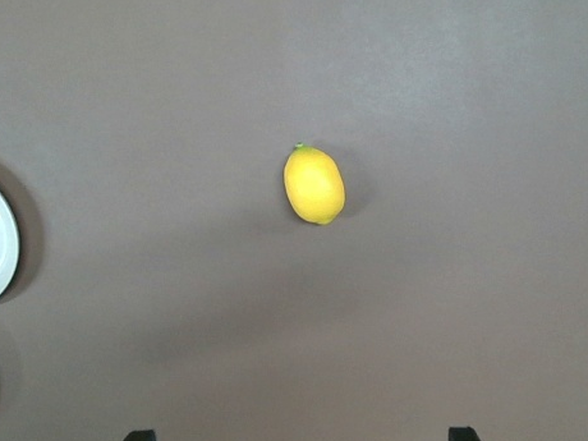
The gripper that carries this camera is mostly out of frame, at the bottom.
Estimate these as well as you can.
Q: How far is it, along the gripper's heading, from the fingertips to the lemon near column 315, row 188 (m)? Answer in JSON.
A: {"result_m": 0.373}
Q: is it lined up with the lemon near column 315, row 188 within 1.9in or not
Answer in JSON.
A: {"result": false}
